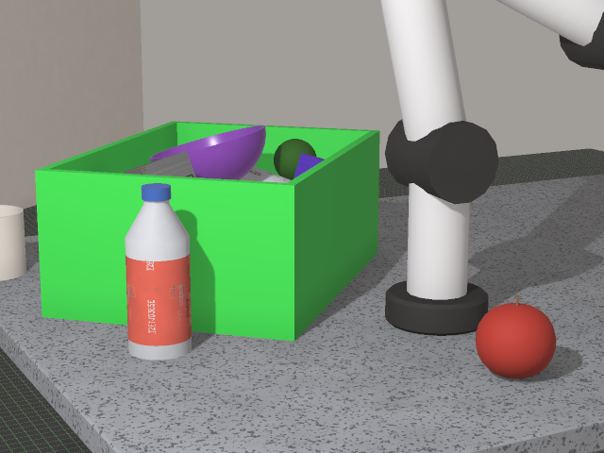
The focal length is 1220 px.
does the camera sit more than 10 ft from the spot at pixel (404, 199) no
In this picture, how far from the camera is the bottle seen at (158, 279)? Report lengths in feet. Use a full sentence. The bottle seen at (158, 279) is at a depth of 4.0 ft.
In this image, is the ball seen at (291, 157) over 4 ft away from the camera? yes
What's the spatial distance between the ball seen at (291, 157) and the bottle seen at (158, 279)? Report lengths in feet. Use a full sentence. The Euclidean distance from the ball seen at (291, 157) to the bottle seen at (158, 279) measures 1.3 ft.
